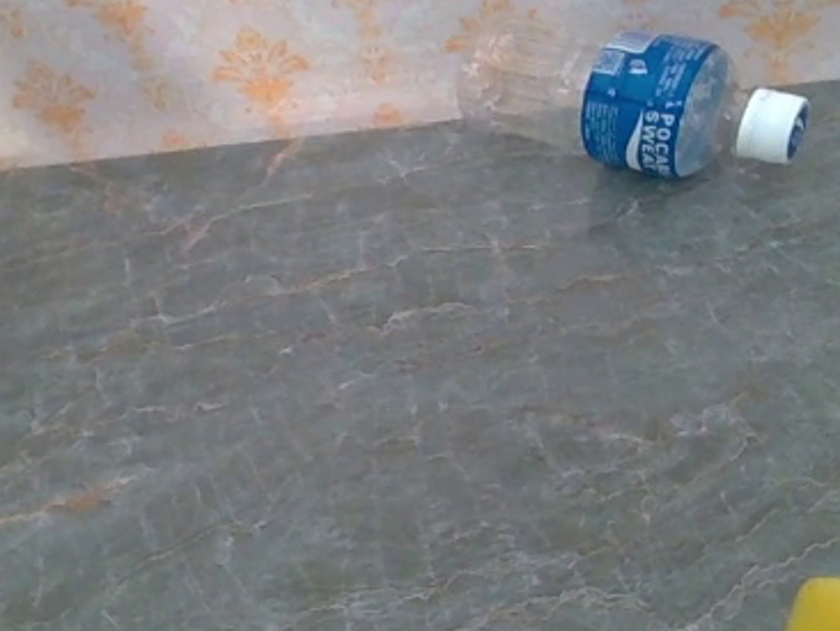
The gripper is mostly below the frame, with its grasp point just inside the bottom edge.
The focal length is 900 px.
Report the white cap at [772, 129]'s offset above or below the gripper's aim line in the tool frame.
35 millimeters down
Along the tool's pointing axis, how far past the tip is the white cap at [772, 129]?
approximately 304 millimeters
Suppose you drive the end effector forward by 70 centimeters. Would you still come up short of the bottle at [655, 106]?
no
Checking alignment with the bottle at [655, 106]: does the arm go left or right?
right
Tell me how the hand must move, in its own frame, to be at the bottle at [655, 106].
141 millimeters right, 30 millimeters down, 321 millimeters forward
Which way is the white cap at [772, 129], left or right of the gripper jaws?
right
